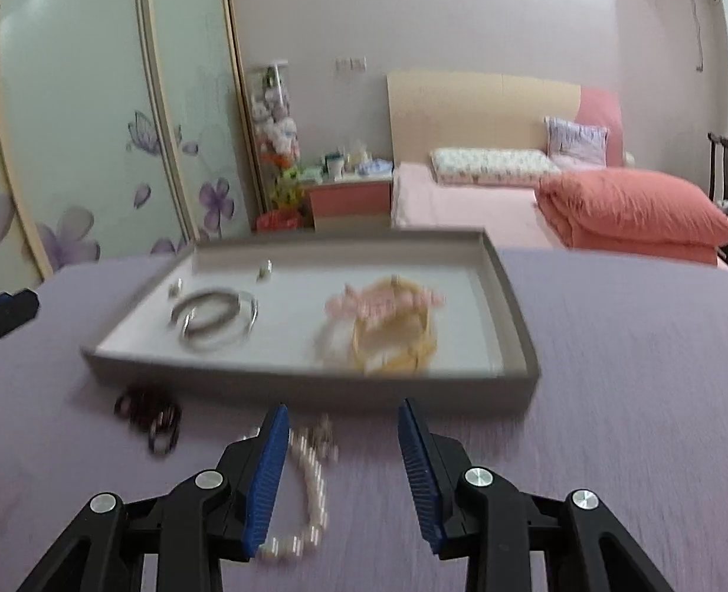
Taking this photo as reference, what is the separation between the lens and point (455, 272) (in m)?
0.345

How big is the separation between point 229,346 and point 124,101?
1366 mm

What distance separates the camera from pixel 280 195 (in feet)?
6.841

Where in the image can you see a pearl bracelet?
[308,490]

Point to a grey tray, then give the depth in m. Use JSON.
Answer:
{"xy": [308, 385], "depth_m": 0.195}

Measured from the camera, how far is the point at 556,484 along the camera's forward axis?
0.151 meters

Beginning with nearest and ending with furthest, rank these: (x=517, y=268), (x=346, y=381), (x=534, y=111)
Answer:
1. (x=346, y=381)
2. (x=517, y=268)
3. (x=534, y=111)

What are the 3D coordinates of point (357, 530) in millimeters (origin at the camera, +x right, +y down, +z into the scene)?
(-2, 109, 144)

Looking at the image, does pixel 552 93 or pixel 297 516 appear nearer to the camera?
pixel 297 516

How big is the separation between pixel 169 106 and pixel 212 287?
1.402 meters

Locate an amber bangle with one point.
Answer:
[397,342]

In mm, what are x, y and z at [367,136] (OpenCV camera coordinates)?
(32, -972, 2068)

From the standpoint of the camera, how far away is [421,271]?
351 millimetres

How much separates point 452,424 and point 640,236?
1107 mm

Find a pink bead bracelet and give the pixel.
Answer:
(373, 303)

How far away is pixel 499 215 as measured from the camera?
1.325 meters

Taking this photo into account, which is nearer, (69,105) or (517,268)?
(517,268)

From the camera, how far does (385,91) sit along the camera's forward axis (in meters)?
1.917

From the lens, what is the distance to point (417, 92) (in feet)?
6.056

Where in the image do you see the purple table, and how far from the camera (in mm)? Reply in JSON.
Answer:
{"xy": [640, 407], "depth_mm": 181}

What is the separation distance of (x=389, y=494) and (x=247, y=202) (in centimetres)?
222.6

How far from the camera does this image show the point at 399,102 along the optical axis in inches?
74.23
